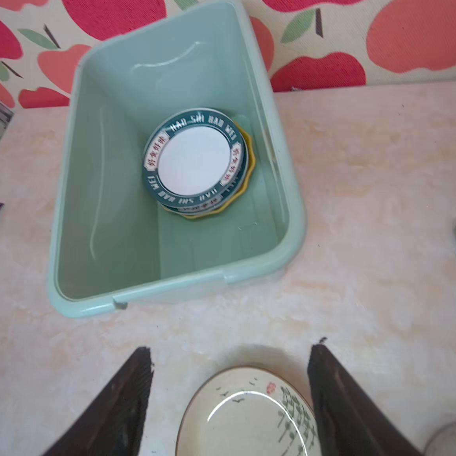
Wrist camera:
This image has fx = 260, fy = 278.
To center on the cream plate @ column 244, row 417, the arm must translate right.
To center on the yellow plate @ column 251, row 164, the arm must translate right.
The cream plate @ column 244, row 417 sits 33.9 cm from the camera.
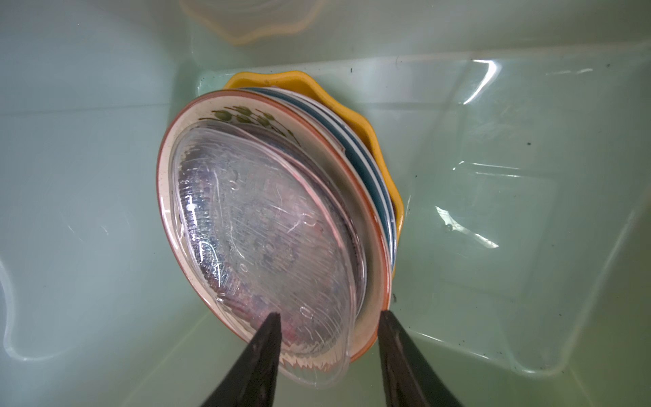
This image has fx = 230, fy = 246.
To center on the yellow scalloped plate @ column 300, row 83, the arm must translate left.
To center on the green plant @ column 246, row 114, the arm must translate left.
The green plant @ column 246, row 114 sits 12.3 cm from the camera.
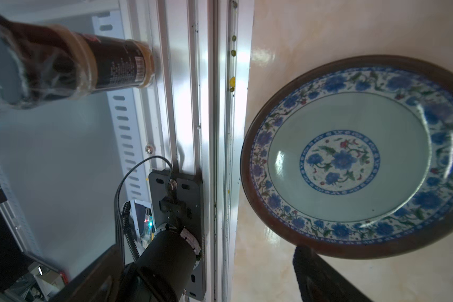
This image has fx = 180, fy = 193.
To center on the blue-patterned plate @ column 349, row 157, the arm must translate right.
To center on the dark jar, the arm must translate left.
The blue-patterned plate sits 13.9 cm from the camera.
